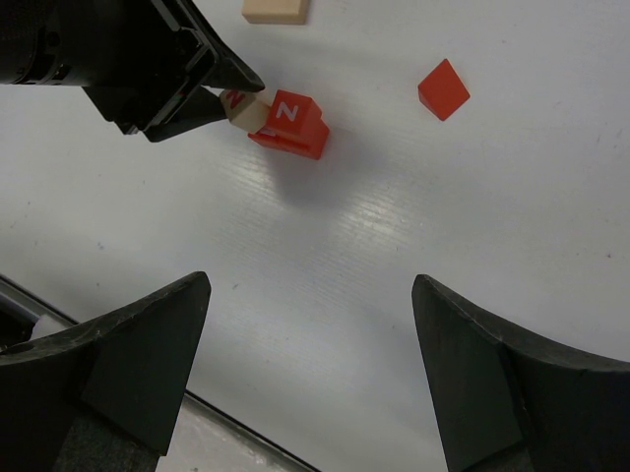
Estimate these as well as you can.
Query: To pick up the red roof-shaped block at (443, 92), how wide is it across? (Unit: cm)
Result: 3.6
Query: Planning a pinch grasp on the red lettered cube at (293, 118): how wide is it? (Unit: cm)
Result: 3.8
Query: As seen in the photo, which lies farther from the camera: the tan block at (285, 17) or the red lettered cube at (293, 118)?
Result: tan block
